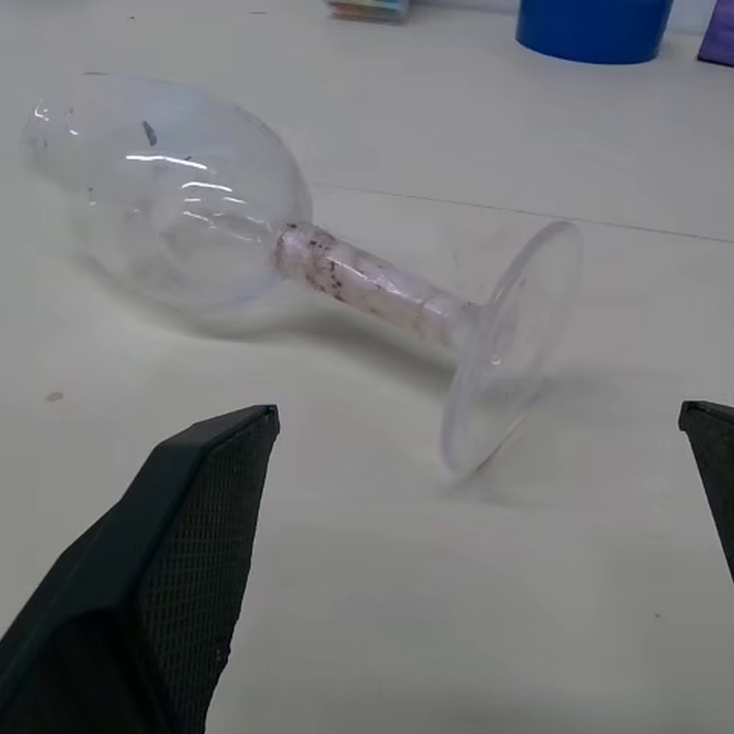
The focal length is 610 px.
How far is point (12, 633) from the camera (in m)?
0.056
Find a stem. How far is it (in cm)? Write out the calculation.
Pixel: (311, 256)
Edges: (362, 311), (385, 261)
Size in pixels = sqrt((385 - 362)**2 + (311 - 261)**2) = 55 px
True size ~ 1.6 cm
Depth = focal length * true size / size in pixels = 610 * 1.6 / 55 = 17.7 cm
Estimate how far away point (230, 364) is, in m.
0.196
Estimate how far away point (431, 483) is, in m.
0.164
